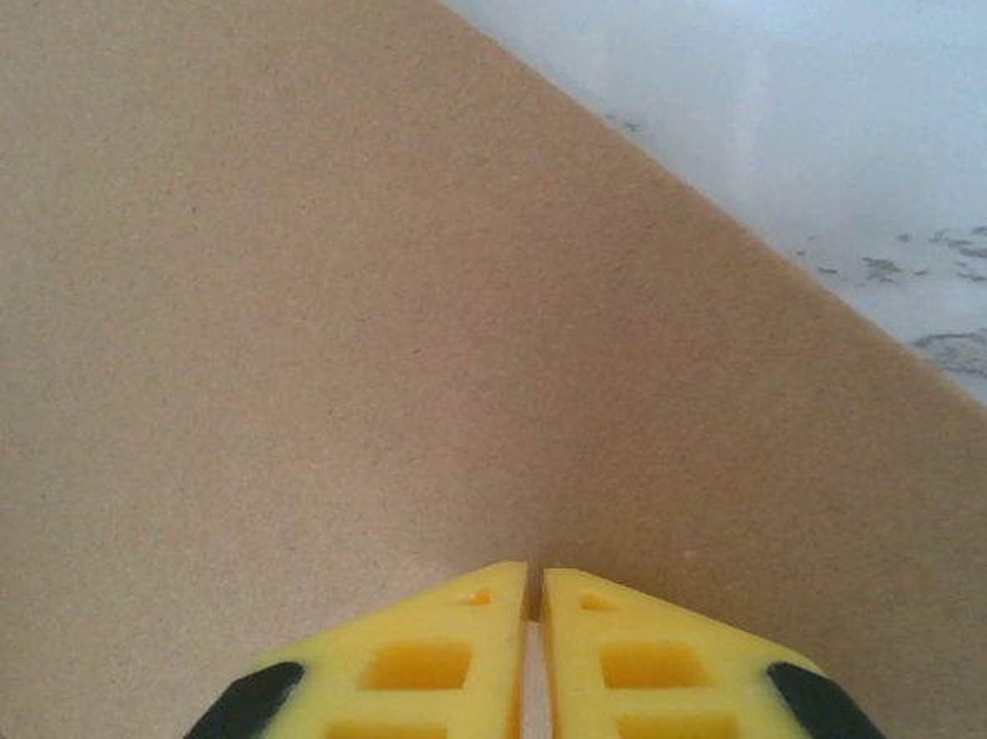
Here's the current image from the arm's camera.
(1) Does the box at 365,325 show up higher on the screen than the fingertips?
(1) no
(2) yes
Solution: (2)
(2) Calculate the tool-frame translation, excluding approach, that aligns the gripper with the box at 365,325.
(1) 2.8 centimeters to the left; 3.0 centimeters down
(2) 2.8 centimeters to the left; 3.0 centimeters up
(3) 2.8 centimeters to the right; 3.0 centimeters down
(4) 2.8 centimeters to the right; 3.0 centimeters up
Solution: (2)
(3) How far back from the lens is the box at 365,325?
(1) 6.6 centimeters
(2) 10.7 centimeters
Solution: (2)
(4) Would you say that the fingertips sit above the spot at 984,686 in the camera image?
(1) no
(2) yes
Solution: (2)
